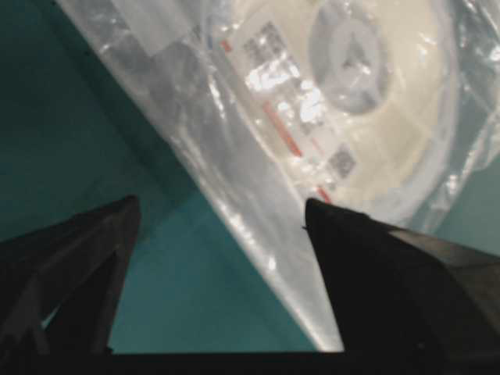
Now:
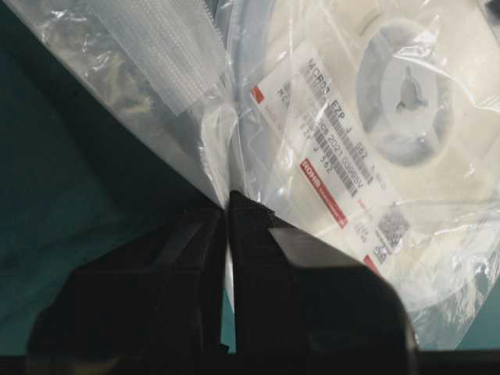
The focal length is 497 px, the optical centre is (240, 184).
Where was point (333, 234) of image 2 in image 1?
[294, 177]
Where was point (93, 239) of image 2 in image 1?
[105, 166]
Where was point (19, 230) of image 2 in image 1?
[51, 153]
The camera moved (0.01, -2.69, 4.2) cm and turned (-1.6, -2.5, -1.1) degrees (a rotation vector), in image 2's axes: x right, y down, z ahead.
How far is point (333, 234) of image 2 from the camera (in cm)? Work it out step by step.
Same point in image 1: (294, 177)
Lens distortion: small
Without the rotation = (294, 177) rotated by (1.6, 2.5, 1.1) degrees = (316, 164)
Shift in y = 164 − 234 = -70 px
Pixels from centre = 164 − 184 = -20 px
Depth = (focal length × move down − pixels from centre × move ahead) ÷ shift = (497 × (-2.69) − (-20) × 4.2) ÷ (-70) = (-1336.93 − (-84)) ÷ (-70) = -1252.93 ÷ (-70) = 17.9 cm
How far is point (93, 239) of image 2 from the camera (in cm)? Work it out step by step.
Same point in image 1: (105, 166)
Lens distortion: small
Without the rotation = (105, 166) rotated by (1.6, 2.5, 1.1) degrees = (128, 150)
Shift in y = 150 − 239 = -89 px
Pixels from centre = 150 − 184 = -34 px
Depth = (focal length × move down − pixels from centre × move ahead) ÷ shift = (497 × (-2.69) − (-34) × 4.2) ÷ (-89) = (-1336.93 − (-142.8)) ÷ (-89) = -1194.13 ÷ (-89) = 13.4 cm
